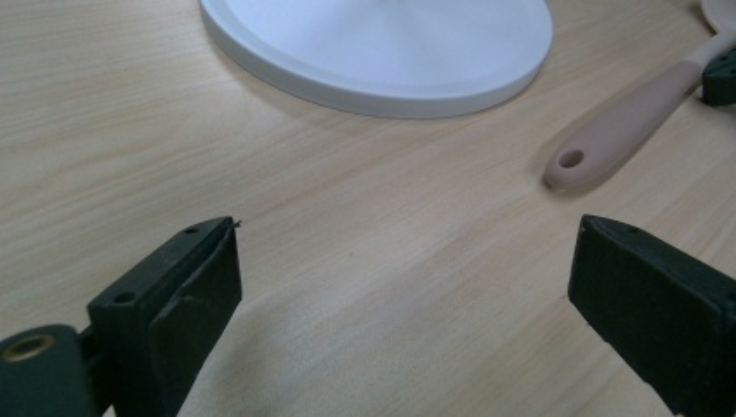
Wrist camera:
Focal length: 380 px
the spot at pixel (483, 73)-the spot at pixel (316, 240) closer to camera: the spot at pixel (316, 240)
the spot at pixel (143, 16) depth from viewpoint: 194 mm
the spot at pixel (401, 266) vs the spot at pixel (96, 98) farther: the spot at pixel (96, 98)
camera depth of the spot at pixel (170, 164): 148 mm
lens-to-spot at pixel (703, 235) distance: 165 mm
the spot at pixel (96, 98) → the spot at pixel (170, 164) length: 52 mm
